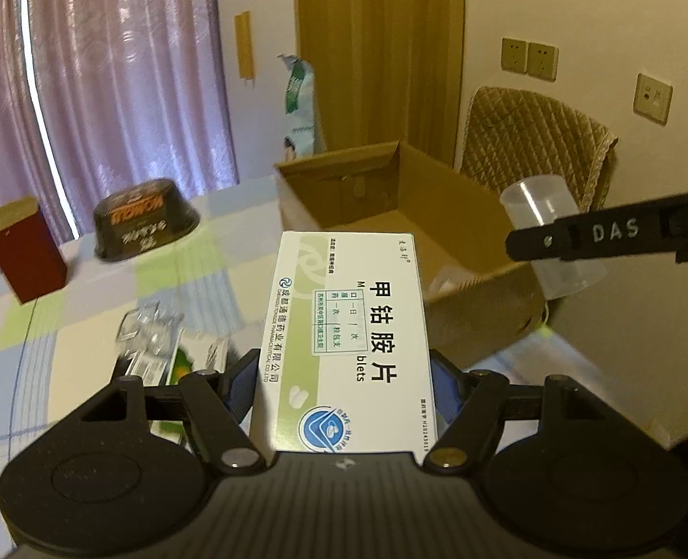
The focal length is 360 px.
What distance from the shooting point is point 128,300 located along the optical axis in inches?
17.76

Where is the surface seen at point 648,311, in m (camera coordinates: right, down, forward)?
(0.716, 0.082, 0.608)

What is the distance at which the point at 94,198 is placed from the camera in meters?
1.230

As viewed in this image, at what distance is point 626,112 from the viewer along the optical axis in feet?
1.654

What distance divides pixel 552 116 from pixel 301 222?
2.090 feet

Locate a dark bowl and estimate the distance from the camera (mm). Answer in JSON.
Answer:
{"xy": [145, 220], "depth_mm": 526}

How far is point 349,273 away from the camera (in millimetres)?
165

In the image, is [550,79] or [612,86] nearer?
[612,86]

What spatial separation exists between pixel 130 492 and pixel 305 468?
3.3 cm

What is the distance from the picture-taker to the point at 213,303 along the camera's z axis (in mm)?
447

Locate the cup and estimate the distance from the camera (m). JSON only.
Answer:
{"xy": [537, 203], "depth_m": 0.184}

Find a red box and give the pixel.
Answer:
(26, 258)

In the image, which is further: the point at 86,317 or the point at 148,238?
the point at 148,238

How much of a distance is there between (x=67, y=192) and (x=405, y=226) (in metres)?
1.412

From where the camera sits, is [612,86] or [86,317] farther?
[612,86]

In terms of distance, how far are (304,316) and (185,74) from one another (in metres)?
1.441

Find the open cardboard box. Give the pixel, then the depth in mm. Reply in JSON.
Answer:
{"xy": [453, 212], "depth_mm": 467}

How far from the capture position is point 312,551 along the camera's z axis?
4.0cm

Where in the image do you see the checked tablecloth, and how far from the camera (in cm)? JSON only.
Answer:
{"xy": [66, 317], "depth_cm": 42.0}

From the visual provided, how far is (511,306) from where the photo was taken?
0.316 m

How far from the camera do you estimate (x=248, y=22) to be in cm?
80.9

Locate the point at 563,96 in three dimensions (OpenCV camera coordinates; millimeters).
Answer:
(509, -419, 630)
